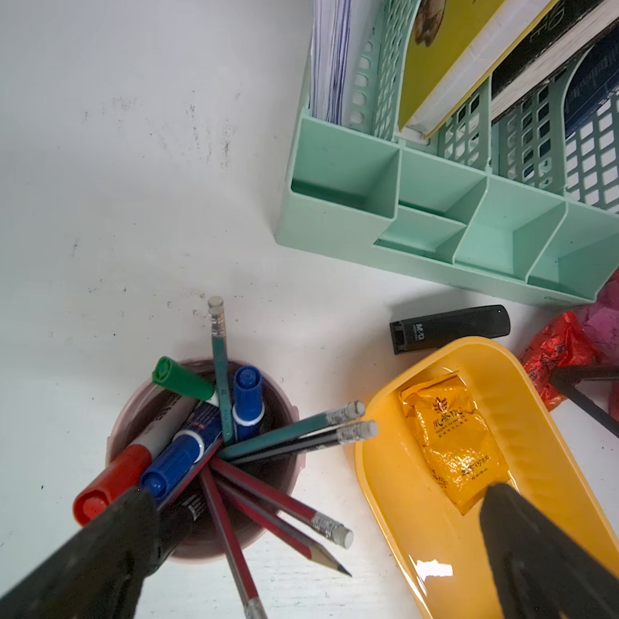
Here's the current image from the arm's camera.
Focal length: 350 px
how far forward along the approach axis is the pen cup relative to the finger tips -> 4.1 cm or so.
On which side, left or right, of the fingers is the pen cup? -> left
